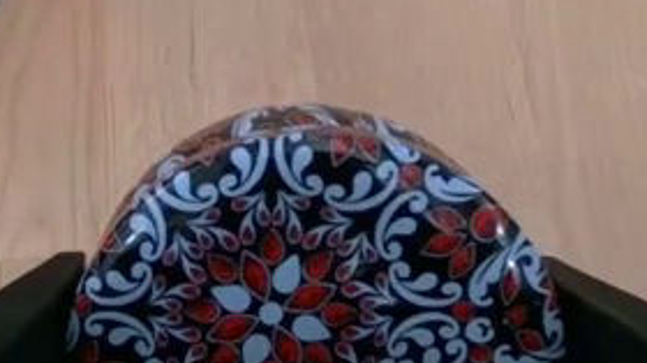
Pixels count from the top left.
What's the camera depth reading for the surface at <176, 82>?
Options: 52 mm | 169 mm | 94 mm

169 mm

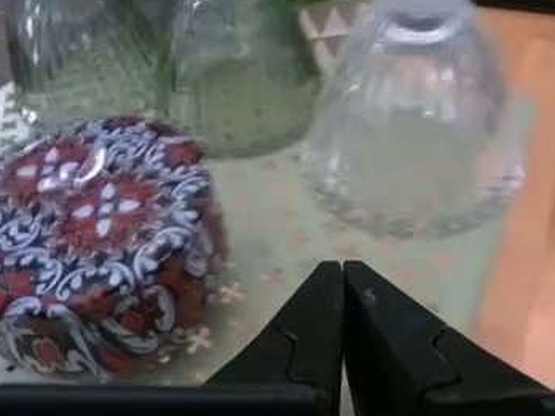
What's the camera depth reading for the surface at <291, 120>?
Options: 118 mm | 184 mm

184 mm

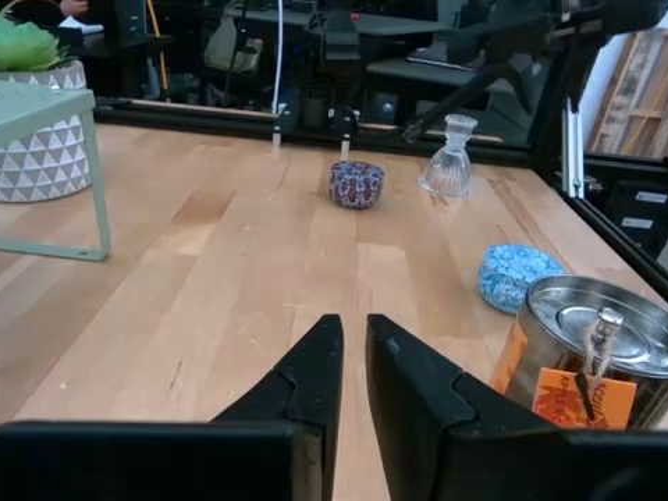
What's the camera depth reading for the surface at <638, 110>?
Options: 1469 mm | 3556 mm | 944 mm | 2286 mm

3556 mm

